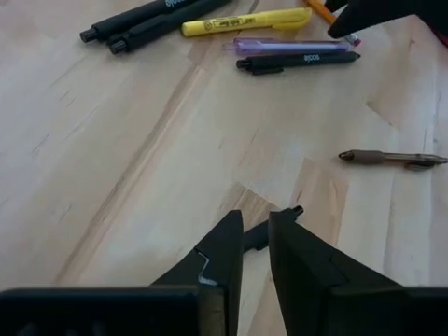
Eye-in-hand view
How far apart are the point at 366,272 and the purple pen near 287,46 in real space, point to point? 22.7 cm
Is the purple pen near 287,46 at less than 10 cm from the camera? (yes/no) no
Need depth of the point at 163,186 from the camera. 17.4 cm
